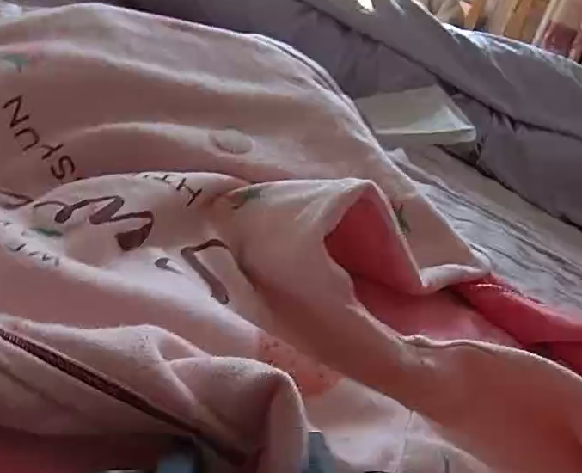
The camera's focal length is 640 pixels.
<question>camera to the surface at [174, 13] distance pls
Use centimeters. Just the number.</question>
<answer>94.9</answer>
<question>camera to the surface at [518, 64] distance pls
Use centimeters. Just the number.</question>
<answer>93.8</answer>
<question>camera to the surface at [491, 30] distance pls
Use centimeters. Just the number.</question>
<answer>226.7</answer>
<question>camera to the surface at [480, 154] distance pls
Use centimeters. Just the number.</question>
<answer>89.3</answer>
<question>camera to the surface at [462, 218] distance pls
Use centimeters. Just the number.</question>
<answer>61.3</answer>
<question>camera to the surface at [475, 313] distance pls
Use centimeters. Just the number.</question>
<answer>38.2</answer>
